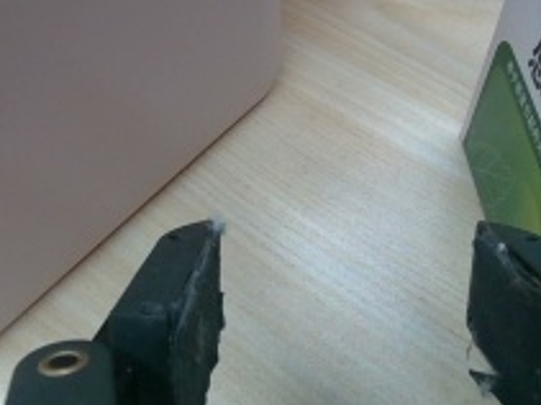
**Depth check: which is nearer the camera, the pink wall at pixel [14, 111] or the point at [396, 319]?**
The pink wall at pixel [14, 111].

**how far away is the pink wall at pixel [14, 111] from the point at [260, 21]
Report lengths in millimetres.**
79 millimetres.

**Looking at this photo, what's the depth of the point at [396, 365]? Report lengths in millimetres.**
142 millimetres.

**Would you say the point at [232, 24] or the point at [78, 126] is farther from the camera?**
The point at [232, 24].

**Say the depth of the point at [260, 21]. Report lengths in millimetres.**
170 millimetres.

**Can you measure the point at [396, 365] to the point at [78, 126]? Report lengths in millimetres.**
100 millimetres.

